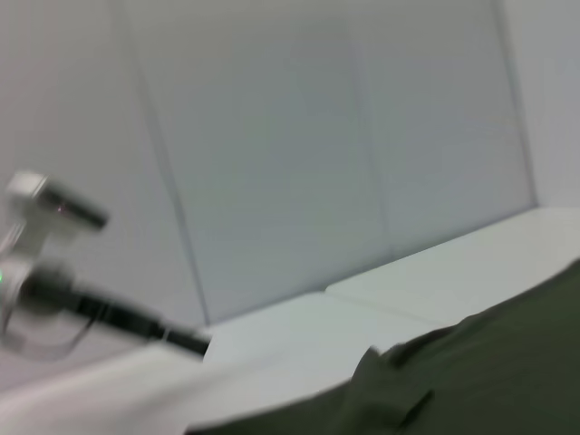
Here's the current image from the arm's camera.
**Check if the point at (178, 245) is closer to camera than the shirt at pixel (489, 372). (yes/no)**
No.

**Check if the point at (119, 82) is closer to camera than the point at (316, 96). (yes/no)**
Yes.

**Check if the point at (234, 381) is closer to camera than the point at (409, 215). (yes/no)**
Yes.

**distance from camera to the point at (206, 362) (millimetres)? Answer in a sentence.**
In camera coordinates, the point at (206, 362) has a depth of 737 millimetres.

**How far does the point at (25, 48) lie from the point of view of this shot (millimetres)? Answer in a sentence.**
Looking through the camera, the point at (25, 48) is about 762 millimetres away.

